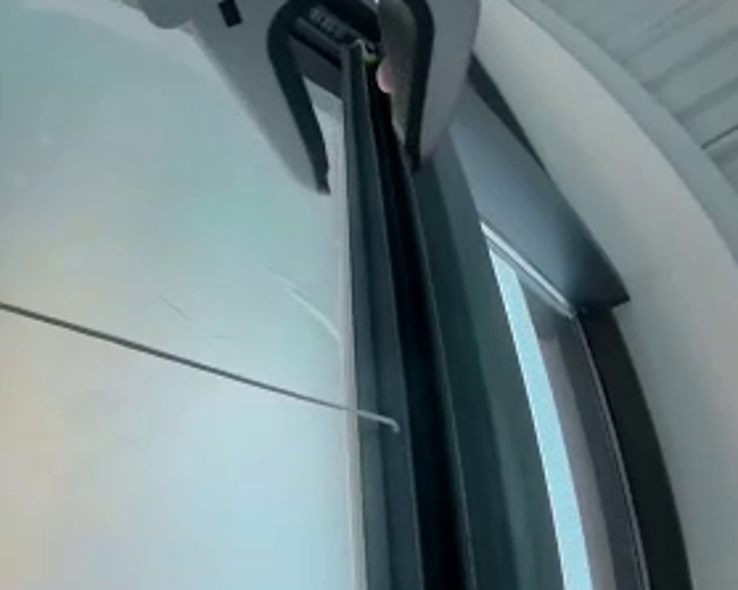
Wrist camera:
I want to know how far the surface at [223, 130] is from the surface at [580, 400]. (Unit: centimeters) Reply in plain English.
The distance is about 74.5 cm.

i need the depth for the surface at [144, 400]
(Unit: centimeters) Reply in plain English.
Somewhere near 16.8 cm.

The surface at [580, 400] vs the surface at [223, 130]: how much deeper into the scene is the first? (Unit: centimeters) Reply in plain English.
40.7 cm more distance.

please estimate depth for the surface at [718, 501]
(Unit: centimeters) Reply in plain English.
Approximately 50.6 cm.

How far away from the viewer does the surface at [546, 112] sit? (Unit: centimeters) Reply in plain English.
Depth: 122.6 cm.

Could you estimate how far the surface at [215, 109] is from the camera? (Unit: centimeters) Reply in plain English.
31.9 cm from the camera.

